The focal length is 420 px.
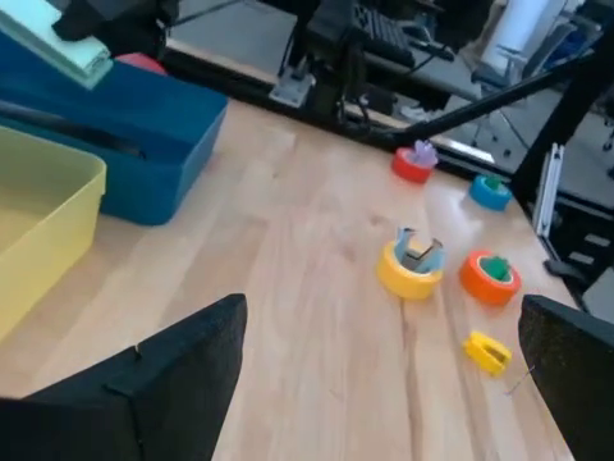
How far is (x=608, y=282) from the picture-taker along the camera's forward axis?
7.309ft

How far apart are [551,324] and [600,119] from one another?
5.324 m

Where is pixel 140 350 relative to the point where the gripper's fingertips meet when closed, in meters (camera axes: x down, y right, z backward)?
(0.001, -0.049, 0.032)

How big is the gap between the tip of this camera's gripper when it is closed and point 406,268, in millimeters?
293

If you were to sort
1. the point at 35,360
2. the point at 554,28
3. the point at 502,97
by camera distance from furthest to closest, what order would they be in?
1. the point at 554,28
2. the point at 502,97
3. the point at 35,360

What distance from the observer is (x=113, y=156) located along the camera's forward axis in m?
0.325

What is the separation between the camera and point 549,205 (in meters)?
0.611

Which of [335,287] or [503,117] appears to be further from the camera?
[503,117]

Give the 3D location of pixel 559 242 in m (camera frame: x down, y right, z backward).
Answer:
(0.022, 0.450, -0.698)

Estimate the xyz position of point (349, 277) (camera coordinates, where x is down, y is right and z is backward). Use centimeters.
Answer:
(4.4, 4.1, -39.1)

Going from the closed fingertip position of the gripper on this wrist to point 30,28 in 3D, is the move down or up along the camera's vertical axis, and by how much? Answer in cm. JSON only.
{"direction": "up", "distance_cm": 17.1}

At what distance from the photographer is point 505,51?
362.7 centimetres

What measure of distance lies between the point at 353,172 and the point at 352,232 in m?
0.148

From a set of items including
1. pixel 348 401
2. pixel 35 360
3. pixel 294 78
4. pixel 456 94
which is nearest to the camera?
pixel 35 360

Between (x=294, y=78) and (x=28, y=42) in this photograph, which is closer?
(x=28, y=42)

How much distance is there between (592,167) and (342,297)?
417.0 cm

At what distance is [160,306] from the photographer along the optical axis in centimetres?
30.7

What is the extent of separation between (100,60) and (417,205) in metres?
0.388

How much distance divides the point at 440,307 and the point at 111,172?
311 millimetres

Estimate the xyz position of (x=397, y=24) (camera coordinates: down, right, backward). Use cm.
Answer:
(-58.6, 25.9, -116.7)

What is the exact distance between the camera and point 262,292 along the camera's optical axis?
1.135 feet

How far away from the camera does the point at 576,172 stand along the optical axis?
3319 millimetres

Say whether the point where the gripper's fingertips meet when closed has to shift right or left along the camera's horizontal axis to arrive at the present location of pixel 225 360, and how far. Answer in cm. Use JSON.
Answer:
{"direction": "left", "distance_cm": 3.7}

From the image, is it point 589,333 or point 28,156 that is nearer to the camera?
point 589,333

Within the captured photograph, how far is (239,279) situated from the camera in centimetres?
35.1

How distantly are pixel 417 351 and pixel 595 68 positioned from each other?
50.3 centimetres

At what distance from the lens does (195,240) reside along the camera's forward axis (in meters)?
0.374
